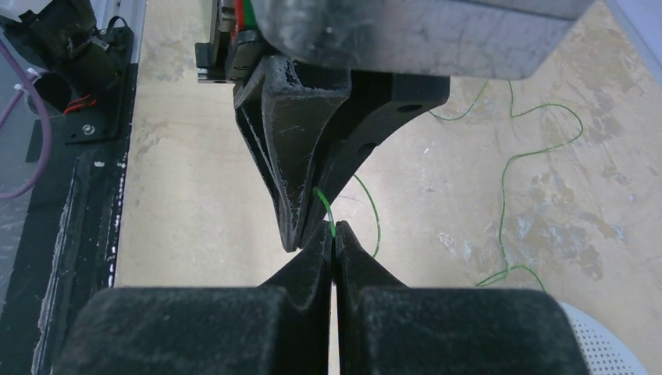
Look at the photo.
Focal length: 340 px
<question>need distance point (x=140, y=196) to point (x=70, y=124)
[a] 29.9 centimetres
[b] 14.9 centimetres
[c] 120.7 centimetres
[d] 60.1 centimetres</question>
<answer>[b]</answer>
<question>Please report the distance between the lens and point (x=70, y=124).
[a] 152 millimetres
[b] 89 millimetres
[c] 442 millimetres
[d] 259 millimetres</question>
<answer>[c]</answer>
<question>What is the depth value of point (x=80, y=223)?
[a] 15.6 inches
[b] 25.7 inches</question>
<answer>[a]</answer>
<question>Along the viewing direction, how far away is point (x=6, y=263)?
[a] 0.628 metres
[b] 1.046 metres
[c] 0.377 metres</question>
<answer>[c]</answer>
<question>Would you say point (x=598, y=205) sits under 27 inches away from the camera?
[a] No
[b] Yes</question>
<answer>[b]</answer>
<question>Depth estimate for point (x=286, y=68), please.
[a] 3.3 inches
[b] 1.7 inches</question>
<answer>[a]</answer>
